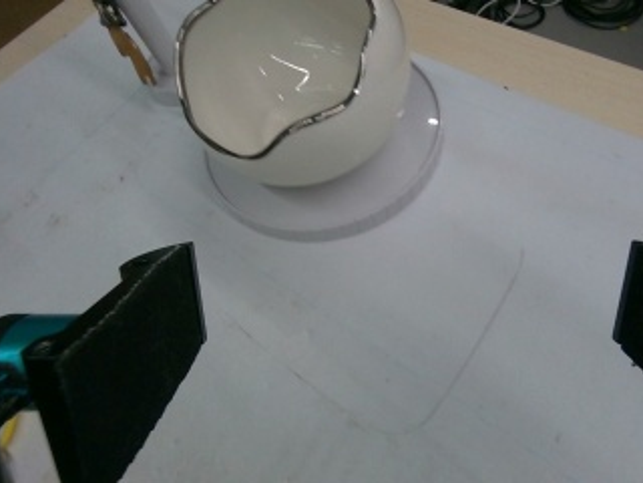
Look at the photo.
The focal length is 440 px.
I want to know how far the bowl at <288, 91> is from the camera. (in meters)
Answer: 0.306 m
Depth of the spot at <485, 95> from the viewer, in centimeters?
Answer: 30.1 cm
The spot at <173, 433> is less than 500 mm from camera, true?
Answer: yep
